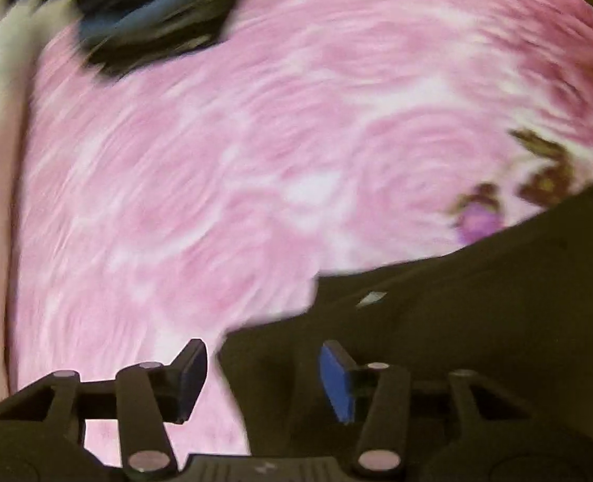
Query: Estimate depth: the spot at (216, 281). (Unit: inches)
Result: 11.3
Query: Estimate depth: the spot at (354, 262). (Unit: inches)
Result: 10.1
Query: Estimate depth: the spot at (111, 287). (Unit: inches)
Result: 12.6
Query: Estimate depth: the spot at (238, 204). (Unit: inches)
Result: 12.1
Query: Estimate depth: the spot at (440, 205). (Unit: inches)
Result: 9.9
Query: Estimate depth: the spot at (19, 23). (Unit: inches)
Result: 23.2
